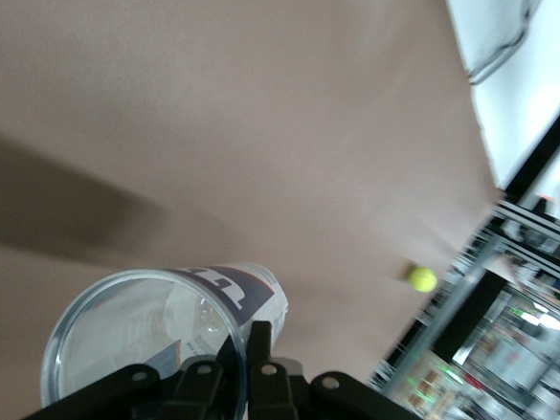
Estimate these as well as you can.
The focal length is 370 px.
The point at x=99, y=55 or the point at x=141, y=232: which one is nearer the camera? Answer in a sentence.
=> Between the point at x=99, y=55 and the point at x=141, y=232, the lens is nearest to the point at x=99, y=55.
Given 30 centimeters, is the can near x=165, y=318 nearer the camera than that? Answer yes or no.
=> yes
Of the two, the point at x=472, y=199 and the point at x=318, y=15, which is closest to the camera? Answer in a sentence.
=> Between the point at x=472, y=199 and the point at x=318, y=15, the one more in the foreground is the point at x=318, y=15.
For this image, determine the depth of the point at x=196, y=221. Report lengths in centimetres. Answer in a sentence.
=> From the lens, the point at x=196, y=221 is about 40.4 centimeters away.
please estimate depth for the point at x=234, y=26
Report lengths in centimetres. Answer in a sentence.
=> The range from the camera to the point at x=234, y=26 is 32.3 centimeters.
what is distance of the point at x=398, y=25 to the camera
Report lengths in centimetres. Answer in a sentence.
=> Seen from the camera, the point at x=398, y=25 lies at a depth of 47.4 centimeters.
